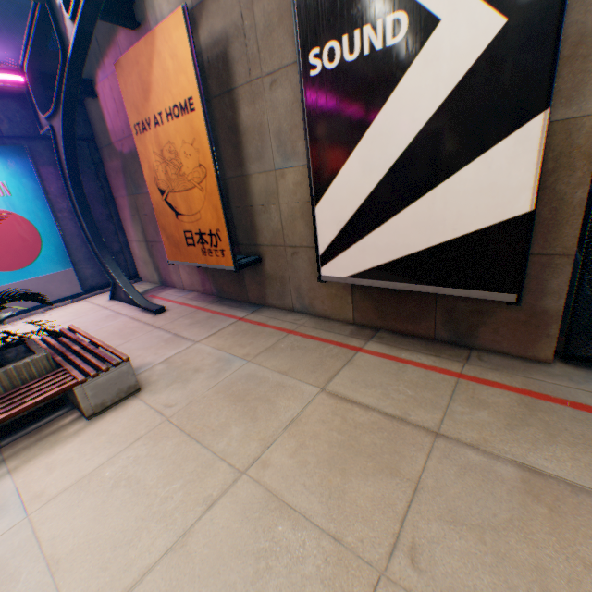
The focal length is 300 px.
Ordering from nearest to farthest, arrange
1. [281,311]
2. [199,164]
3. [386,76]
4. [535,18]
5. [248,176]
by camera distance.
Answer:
[535,18], [386,76], [199,164], [248,176], [281,311]

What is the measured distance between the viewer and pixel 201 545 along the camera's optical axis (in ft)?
8.11

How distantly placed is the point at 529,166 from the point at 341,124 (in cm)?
214

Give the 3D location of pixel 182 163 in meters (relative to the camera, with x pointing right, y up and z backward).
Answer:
(-2.30, 2.69, -6.01)

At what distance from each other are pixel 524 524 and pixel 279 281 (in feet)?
17.5

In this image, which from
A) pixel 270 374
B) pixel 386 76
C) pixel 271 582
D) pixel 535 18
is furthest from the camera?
pixel 270 374

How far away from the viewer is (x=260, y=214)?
20.9 feet

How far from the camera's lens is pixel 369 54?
3336 millimetres

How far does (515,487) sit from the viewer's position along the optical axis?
2.60m

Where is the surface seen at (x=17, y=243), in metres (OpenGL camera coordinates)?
(-7.86, 1.47, -8.34)

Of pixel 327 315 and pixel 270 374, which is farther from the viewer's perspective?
pixel 327 315

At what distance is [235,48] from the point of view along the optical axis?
533 centimetres

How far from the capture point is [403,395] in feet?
12.6

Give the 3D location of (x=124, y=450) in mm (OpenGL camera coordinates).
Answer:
(-2045, -1846, -3527)

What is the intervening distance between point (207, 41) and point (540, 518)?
8240 millimetres

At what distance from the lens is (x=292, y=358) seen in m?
4.96

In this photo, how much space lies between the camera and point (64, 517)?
2844 mm

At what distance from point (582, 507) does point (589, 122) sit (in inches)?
144

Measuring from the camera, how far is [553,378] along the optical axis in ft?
12.4

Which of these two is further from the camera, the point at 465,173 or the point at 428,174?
the point at 428,174

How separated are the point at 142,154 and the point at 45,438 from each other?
231 inches

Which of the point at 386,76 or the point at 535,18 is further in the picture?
the point at 386,76

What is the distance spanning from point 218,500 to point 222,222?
4.66 meters
